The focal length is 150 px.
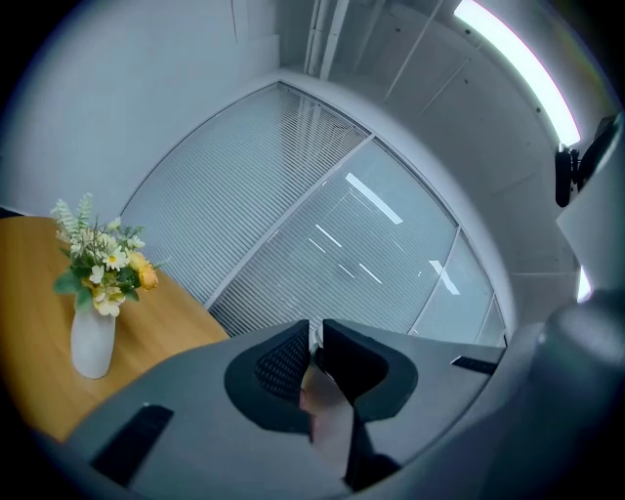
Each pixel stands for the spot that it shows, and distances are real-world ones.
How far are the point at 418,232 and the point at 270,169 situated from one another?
1093mm

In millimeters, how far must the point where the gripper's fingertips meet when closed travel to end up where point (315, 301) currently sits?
700

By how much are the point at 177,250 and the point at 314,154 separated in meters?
1.02

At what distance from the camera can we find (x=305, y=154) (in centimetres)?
85.6

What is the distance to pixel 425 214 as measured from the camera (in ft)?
3.18

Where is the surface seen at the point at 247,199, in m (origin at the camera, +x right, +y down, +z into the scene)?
(-0.367, -0.281, 0.763)

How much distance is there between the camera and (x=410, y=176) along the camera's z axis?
3.271ft

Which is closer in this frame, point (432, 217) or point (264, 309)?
point (264, 309)

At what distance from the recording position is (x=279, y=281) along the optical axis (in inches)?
29.73

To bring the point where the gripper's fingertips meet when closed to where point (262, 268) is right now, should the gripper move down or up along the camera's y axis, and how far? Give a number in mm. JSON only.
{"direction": "down", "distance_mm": 44}

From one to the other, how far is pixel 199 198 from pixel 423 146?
1932mm

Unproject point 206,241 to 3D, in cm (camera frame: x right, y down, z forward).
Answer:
(-57.9, -4.3, 69.9)

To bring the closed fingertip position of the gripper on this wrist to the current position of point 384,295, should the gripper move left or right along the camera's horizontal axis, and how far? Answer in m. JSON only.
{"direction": "right", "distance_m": 0.430}

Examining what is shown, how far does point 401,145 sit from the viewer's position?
1.02 metres

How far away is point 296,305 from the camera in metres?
0.75

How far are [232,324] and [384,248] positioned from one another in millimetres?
986

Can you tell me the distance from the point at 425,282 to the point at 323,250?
784mm

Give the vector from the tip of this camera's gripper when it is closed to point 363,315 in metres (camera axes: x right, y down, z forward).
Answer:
(0.290, 0.338, 0.691)

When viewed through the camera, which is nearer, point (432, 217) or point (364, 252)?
point (364, 252)

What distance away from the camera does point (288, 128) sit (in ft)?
2.83

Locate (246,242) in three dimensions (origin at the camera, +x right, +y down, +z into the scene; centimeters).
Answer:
(-35.1, -3.7, 73.8)

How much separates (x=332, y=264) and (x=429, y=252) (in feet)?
2.51

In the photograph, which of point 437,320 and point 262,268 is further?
point 437,320

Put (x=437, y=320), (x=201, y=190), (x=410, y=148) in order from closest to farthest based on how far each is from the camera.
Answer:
(x=201, y=190), (x=437, y=320), (x=410, y=148)

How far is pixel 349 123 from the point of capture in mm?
961

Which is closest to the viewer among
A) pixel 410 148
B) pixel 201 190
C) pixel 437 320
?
pixel 201 190

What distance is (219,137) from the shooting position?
769 millimetres
